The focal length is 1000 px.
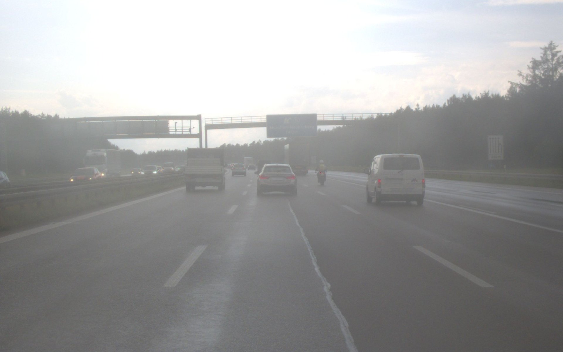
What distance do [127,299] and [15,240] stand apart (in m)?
8.98

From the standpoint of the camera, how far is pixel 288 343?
8304 mm

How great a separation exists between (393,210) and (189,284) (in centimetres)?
2181

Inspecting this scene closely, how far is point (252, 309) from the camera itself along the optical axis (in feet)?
34.6

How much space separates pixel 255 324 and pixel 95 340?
1.68 m

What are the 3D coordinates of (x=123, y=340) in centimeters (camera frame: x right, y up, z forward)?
(-135, -144, 864)

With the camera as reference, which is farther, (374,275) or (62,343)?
(374,275)

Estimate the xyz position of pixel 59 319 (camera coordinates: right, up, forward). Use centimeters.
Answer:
(-212, -141, 968)

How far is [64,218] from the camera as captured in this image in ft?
89.9

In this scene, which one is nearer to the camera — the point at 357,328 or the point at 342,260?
the point at 357,328

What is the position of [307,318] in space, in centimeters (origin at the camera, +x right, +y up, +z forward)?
(28, -143, 995)

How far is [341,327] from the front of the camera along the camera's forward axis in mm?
9297

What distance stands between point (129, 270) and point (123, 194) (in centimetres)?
2659

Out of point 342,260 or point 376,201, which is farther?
point 376,201

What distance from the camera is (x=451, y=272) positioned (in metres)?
14.3

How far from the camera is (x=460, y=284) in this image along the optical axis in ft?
40.5

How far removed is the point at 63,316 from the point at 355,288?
3.79m

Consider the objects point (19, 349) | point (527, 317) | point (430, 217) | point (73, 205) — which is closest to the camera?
point (19, 349)

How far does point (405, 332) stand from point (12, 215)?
1748 cm

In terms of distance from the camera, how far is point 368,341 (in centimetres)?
860

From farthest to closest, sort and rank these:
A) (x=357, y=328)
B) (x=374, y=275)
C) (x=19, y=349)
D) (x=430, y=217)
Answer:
(x=430, y=217) > (x=374, y=275) > (x=357, y=328) > (x=19, y=349)

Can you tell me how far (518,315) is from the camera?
1016 centimetres

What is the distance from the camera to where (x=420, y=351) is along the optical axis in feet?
26.7
